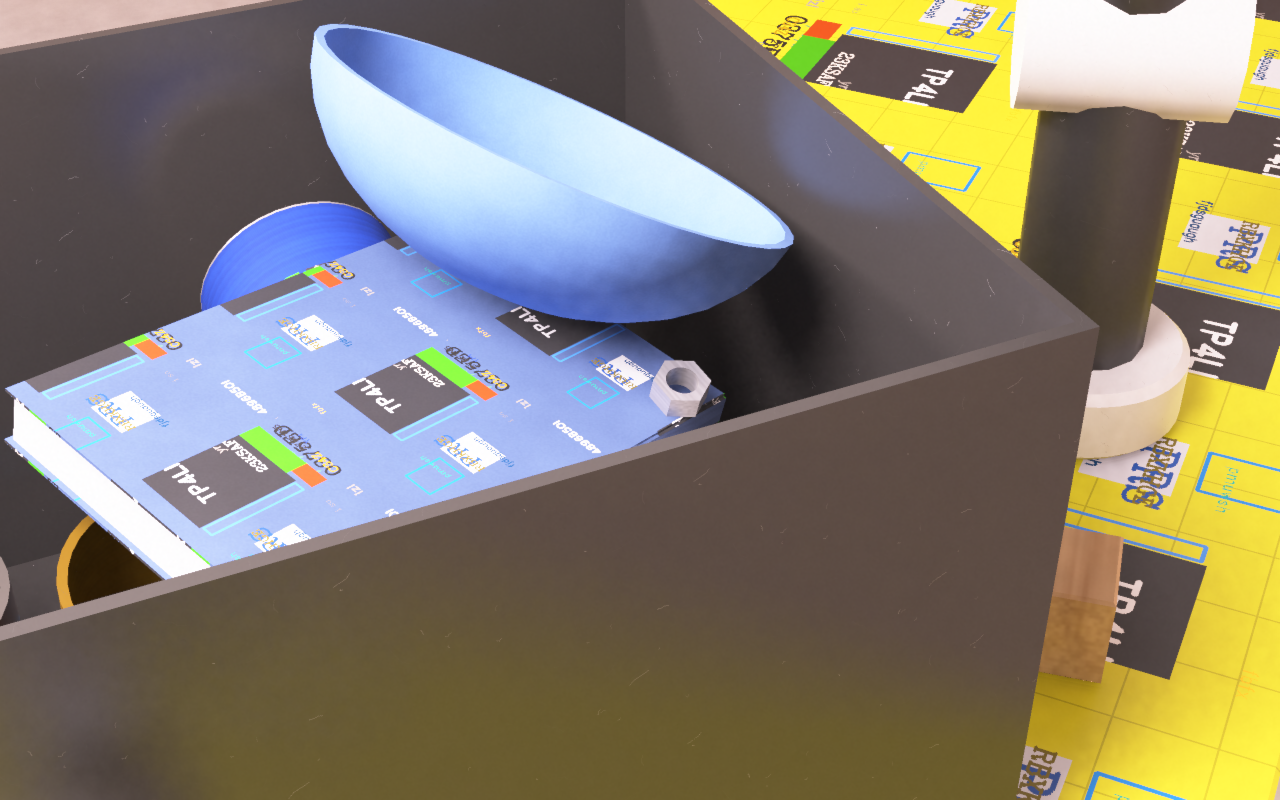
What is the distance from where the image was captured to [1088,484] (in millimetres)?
795

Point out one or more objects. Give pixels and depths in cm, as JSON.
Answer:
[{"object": "nut", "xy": [684, 378], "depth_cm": 58.5}]

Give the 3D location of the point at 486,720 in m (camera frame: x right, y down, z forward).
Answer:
(-0.040, 0.083, 0.478)

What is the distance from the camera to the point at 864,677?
53.7 centimetres

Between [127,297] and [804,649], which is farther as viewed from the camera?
[127,297]

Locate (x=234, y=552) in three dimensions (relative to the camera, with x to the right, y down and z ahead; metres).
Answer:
(-0.107, 0.040, 0.489)

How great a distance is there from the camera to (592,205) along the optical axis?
1.708 ft

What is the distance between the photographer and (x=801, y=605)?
1.666 ft

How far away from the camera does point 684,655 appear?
498 mm

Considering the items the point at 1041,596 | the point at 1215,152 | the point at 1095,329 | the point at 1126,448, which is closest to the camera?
the point at 1095,329

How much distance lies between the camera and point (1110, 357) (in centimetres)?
80.0

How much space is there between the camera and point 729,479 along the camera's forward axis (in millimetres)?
469

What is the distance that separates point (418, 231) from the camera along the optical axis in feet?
1.804

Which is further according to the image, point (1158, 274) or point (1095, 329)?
point (1158, 274)

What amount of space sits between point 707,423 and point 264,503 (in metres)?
0.154

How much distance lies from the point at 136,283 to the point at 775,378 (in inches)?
9.61

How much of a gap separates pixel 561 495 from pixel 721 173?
265 millimetres

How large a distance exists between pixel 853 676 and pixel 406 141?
200 millimetres
